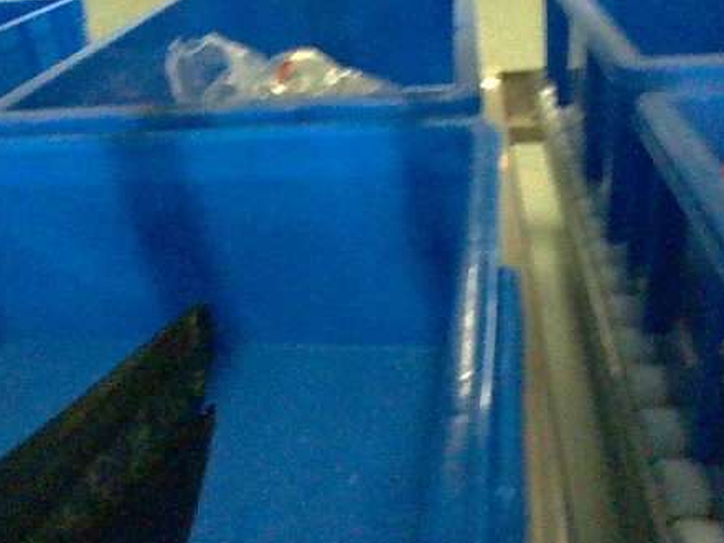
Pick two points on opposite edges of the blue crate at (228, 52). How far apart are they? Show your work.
True span ≈ 35.5 cm
Endpoints: (63, 63), (476, 37)
Apparent span = sqrt((476 - 63)^2 + (63 - 37)^2) = 414 px
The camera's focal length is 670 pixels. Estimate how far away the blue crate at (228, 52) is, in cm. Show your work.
Distance = focal length * true span / apparent span = 670 * 35.5 / 414 = 57.5 cm
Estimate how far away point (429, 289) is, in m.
0.411
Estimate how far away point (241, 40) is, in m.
0.892
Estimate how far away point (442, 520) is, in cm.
16.3
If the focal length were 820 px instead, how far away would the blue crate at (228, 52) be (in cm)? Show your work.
Distance = focal length * true span / apparent span = 820 * 35.5 / 414 = 70.3 cm
